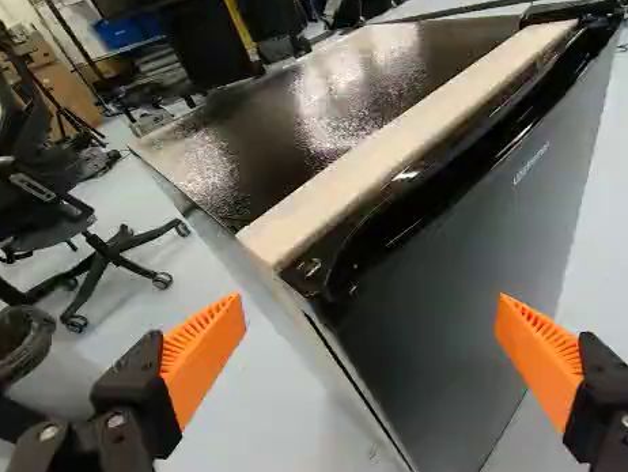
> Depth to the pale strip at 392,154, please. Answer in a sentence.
The estimated depth of the pale strip at 392,154 from the camera is 23 centimeters.
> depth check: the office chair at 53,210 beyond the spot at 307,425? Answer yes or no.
Yes
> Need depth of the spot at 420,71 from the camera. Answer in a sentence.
The camera sees the spot at 420,71 at a depth of 33 centimeters.
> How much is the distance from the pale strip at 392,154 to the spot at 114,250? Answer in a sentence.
The distance from the pale strip at 392,154 to the spot at 114,250 is 164 centimeters.
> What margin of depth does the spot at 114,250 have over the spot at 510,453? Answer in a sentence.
Taking the spot at 510,453 as the reference, the spot at 114,250 is farther away by 93 centimeters.
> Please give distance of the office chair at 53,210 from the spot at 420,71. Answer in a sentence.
The direct distance between the office chair at 53,210 and the spot at 420,71 works out to 131 centimeters.
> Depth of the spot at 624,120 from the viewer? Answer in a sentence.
From the viewpoint of this photo, the spot at 624,120 is 131 centimeters away.
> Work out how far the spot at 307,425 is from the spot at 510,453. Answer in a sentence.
A string stretched from the spot at 307,425 to the spot at 510,453 would measure 49 centimeters.
